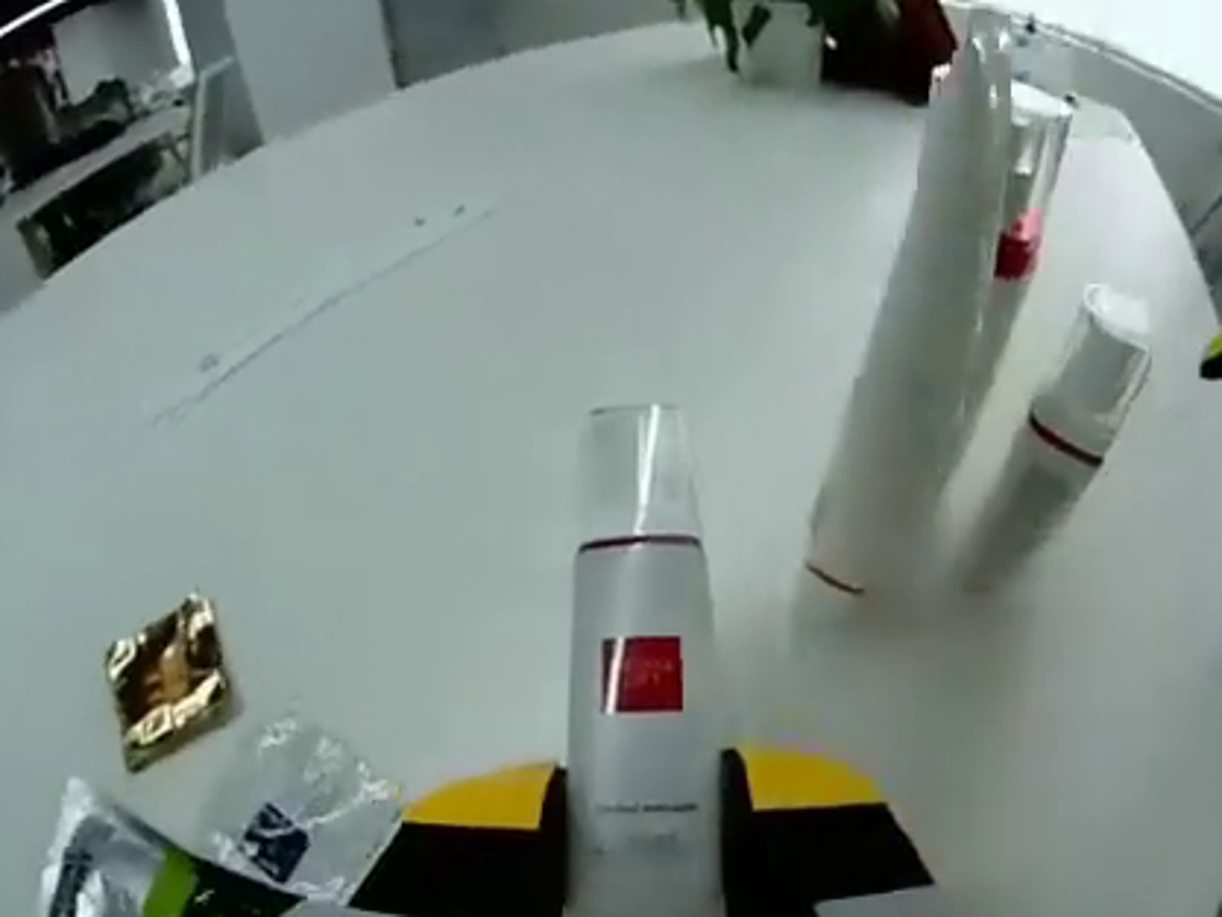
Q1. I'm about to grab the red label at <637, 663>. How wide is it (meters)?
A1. 0.014 metres

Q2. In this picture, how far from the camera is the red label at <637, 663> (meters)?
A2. 0.105 metres

